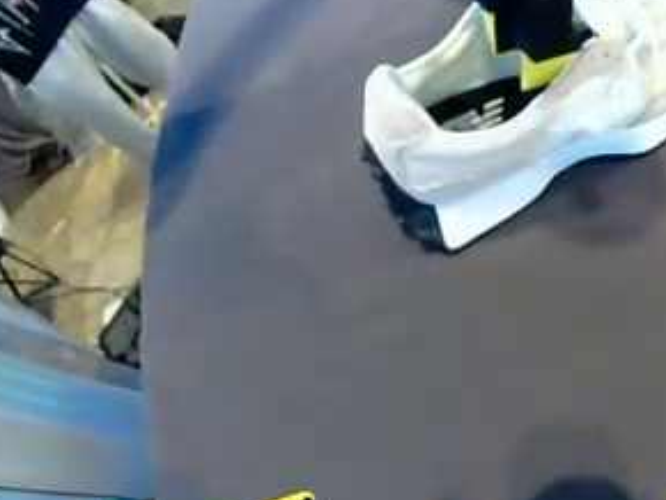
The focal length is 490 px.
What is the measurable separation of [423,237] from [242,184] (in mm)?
191

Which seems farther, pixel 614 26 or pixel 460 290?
pixel 460 290

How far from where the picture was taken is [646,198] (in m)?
0.269

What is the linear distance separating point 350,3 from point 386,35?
9.7 centimetres

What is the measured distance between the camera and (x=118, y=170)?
2.076 metres

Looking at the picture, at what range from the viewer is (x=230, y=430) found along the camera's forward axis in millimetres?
340

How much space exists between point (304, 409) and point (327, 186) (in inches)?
6.82

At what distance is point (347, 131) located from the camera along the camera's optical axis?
40.8cm

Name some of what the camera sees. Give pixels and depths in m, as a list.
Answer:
- shoe (614, 86): 0.243 m

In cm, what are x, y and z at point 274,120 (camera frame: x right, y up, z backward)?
(-6.2, 12.5, -46.0)

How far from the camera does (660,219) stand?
26.0 cm

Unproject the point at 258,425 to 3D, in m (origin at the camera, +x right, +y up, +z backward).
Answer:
(-0.059, -0.121, -0.331)

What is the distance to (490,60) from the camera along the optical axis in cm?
29.1

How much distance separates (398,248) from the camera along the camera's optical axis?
33.6cm

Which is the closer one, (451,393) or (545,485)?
(545,485)

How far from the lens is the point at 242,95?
0.507 metres

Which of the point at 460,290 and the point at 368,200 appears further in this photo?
the point at 368,200

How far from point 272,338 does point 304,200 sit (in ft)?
0.371
